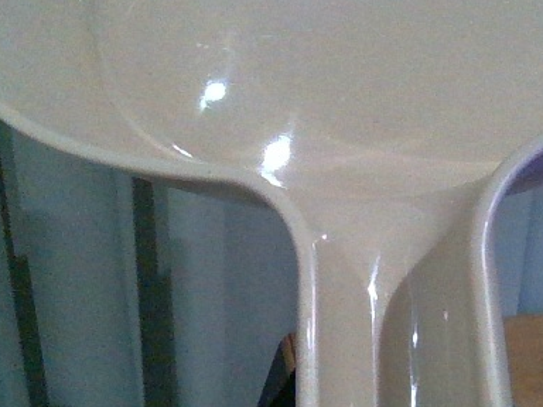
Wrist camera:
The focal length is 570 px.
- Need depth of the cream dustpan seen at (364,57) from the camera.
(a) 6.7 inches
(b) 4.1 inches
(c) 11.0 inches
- (a)
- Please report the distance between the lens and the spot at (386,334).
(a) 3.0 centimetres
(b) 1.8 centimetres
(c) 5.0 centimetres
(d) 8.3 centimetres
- (d)
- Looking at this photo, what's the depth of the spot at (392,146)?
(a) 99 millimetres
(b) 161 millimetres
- (b)
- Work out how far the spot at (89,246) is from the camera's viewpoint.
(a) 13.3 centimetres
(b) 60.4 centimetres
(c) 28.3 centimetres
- (b)
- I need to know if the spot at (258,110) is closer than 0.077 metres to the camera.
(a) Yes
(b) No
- (b)
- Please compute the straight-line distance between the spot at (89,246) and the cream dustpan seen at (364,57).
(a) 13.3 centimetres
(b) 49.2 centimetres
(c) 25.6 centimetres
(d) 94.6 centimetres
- (b)
